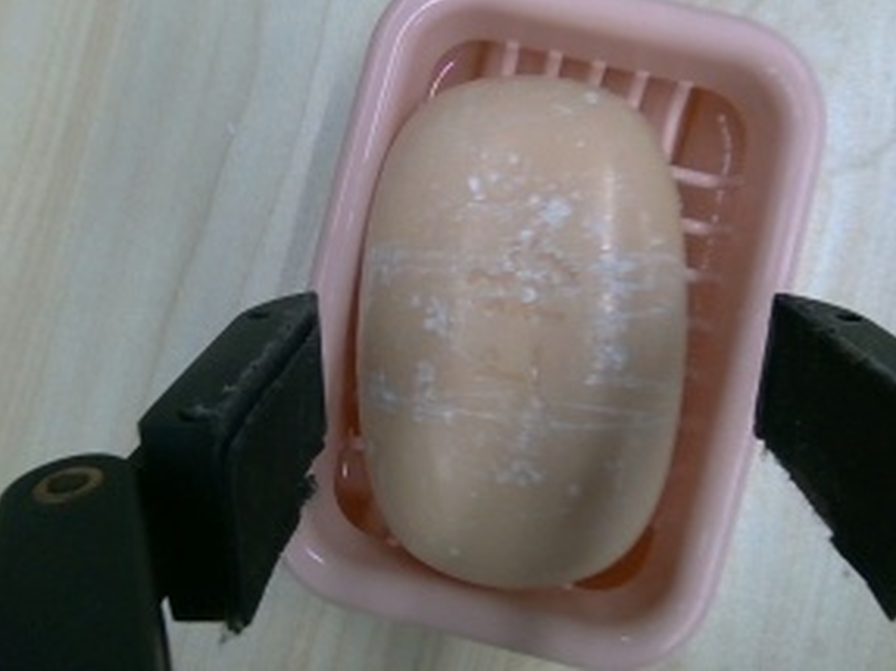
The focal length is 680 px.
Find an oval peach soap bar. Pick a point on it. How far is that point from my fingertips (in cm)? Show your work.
Where the fingertips would meet: at (542, 341), depth ≈ 11.4 cm
Oval peach soap bar: at (522, 338), depth ≈ 11.1 cm
Forward = object depth - fingertip depth = 11.1 - 11.4 = -0.3 cm
Right of the fingertips ≈ -0.3 cm
Down from the fingertips ≈ -0.1 cm
Straight-line distance = √(forward² + right² + down²) = √((-0.3)² + (-0.3)² + (-0.1)²) = 0.4 cm
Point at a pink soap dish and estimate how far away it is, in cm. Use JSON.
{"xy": [482, 23], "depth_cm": 13.0}
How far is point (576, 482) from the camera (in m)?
0.11
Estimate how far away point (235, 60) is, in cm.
15.7
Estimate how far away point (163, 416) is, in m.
0.07
